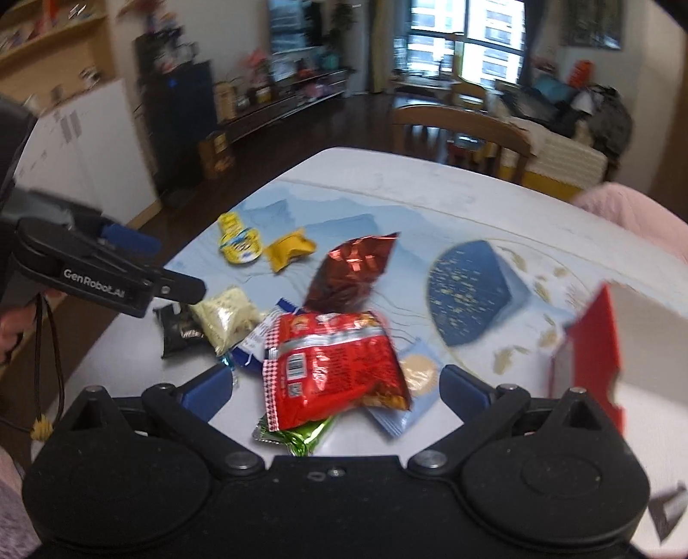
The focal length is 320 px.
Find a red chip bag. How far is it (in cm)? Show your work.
Position in the image: (326, 365)
Opposite edges: (263, 375), (395, 354)
Apparent size = sqrt((395 - 263)^2 + (375 - 354)^2) = 134 px
True size: about 10.1 cm
Depth = focal length * true size / apparent size = 320 * 10.1 / 134 = 24.1 cm
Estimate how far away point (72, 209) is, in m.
0.168
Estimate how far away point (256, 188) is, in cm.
199.8
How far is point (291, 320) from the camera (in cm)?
25.6
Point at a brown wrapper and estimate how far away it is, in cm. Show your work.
Position in the image: (345, 278)
Opposite edges: (327, 254), (372, 283)
Apparent size = sqrt((372 - 327)^2 + (283 - 254)^2) = 54 px
True size: about 4.9 cm
Depth = focal length * true size / apparent size = 320 * 4.9 / 54 = 29.0 cm
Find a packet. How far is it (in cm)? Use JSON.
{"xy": [302, 439], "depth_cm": 21.4}
